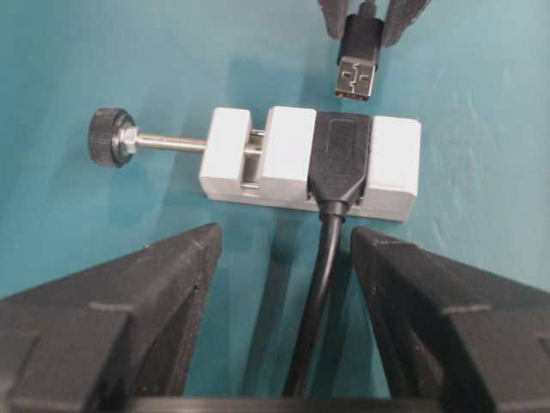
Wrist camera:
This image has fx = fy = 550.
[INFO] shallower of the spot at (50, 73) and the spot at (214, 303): The spot at (214, 303)
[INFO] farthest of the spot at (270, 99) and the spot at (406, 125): The spot at (270, 99)
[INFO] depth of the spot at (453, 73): 20.0cm
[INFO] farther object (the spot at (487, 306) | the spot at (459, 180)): The spot at (459, 180)
